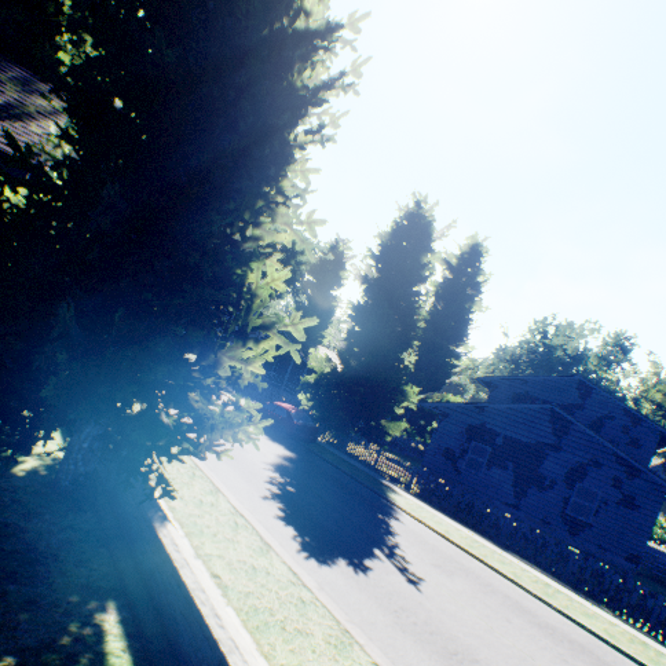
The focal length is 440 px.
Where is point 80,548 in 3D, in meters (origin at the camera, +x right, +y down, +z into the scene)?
(-3.93, 3.36, 6.32)

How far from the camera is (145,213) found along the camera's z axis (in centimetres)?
767

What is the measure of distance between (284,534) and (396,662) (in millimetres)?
3977

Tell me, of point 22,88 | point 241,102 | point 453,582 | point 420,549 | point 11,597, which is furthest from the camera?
point 22,88

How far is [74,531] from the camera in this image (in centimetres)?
669

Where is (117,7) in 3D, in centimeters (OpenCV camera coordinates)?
(-367, -548, 748)

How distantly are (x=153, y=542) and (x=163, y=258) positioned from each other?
443 centimetres

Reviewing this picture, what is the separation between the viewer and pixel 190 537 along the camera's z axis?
790 cm

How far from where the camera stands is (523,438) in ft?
76.9

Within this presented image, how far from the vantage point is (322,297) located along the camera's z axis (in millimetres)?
56430

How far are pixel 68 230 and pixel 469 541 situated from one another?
1625cm

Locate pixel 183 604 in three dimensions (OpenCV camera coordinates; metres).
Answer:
(-1.89, 3.44, 5.20)

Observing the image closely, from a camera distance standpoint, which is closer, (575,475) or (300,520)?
(300,520)

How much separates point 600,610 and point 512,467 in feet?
30.1

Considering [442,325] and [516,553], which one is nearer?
[516,553]

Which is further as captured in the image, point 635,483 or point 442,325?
point 442,325

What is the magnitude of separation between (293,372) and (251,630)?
44197 millimetres

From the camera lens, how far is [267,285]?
6872 millimetres

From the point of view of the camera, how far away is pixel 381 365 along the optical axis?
25.7 m

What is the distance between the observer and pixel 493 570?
14291 mm

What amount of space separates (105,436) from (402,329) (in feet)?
63.7

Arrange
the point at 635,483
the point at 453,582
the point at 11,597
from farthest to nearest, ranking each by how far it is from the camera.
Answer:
the point at 635,483, the point at 453,582, the point at 11,597

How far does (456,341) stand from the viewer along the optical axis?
52.8 metres
